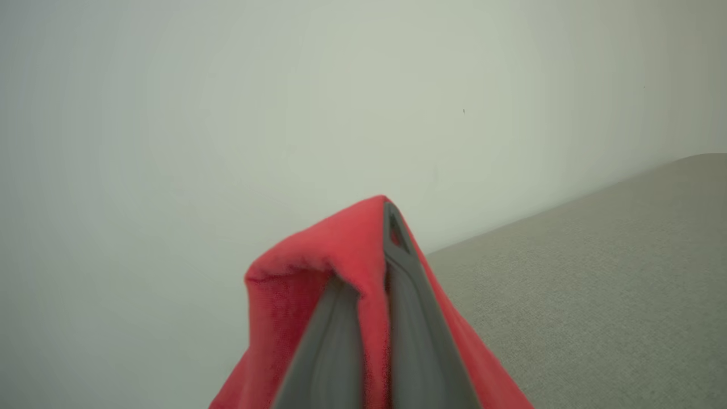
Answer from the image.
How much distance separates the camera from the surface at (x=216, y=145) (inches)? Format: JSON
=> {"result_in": 15.5}
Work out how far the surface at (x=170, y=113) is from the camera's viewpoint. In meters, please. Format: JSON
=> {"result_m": 0.370}
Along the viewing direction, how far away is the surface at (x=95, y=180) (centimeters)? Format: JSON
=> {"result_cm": 35.8}
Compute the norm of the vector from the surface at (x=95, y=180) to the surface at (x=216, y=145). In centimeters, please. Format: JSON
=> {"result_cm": 16.0}
